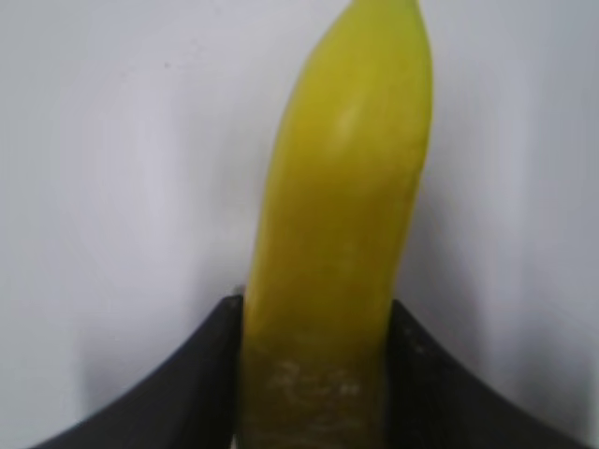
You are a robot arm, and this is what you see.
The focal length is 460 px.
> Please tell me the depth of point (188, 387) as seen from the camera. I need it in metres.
0.078 meters
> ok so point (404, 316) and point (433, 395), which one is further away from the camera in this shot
point (404, 316)
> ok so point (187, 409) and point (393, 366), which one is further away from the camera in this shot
point (393, 366)
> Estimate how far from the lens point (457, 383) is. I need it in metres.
0.080 meters
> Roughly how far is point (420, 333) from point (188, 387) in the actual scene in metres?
0.049 meters
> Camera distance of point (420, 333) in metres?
0.098 meters
